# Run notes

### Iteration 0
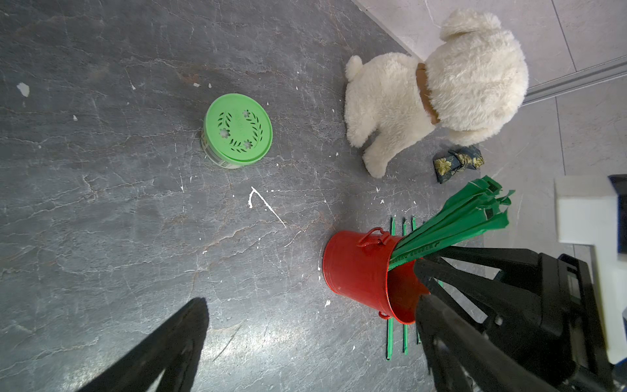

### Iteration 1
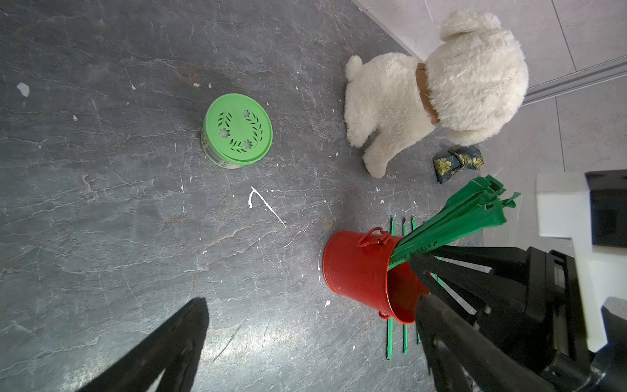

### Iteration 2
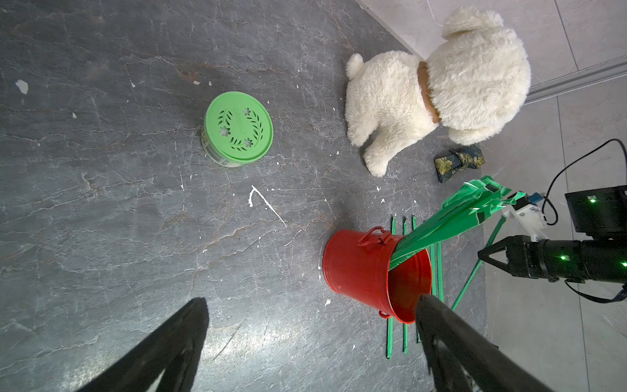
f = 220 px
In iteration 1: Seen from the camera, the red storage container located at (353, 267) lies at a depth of 274mm.
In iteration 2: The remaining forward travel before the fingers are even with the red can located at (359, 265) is 136mm.
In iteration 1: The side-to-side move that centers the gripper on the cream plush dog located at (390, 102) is 113mm to the right.
